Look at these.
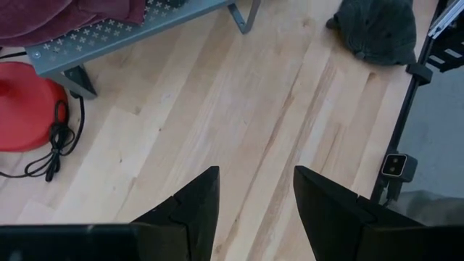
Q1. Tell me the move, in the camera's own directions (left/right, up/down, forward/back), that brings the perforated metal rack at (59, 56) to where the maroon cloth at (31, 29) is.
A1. Left by 0.5 inches; up by 0.9 inches; back by 1.0 inches.

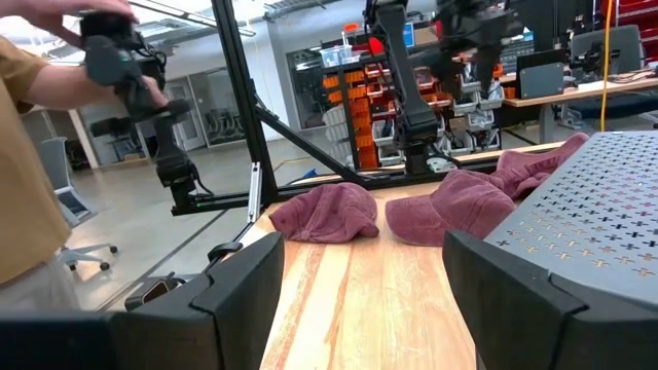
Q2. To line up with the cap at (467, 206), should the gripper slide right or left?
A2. Right.

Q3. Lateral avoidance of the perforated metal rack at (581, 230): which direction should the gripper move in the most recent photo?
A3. Left.

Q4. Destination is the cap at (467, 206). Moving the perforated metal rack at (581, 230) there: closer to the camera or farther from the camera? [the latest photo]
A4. Farther.

